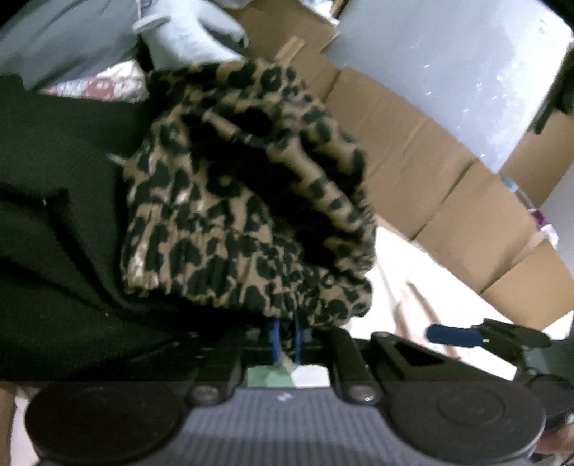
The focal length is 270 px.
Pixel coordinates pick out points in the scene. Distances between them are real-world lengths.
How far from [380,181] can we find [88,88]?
0.485 metres

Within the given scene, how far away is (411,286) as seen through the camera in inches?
12.75

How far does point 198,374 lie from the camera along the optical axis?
2.71 inches

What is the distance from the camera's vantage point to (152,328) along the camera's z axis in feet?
0.395

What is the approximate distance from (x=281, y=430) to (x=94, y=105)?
1.015 feet

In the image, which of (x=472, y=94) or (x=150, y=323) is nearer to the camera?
(x=150, y=323)

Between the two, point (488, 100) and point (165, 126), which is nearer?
point (165, 126)

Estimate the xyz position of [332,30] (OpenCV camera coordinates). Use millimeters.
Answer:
(85, -395, 347)

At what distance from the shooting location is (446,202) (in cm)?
41.3

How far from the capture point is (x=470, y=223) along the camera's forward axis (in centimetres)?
40.3

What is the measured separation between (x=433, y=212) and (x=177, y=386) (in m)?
0.495

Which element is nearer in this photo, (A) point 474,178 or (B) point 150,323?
(B) point 150,323

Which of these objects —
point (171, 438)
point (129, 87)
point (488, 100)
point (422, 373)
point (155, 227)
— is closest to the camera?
point (171, 438)

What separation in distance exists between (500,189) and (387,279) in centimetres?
29.9

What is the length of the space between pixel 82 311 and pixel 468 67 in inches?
23.62

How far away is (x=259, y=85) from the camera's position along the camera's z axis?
174 millimetres

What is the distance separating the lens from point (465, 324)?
0.333 m

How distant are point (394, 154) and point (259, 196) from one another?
1.259 ft

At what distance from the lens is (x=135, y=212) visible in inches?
4.55

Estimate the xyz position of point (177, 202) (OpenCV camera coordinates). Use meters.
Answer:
(-0.054, -0.024, 0.124)

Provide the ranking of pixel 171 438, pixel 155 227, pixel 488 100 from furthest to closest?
1. pixel 488 100
2. pixel 155 227
3. pixel 171 438

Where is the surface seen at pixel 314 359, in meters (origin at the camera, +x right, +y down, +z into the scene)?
(0.011, 0.041, 0.093)

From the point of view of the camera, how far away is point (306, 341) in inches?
3.84
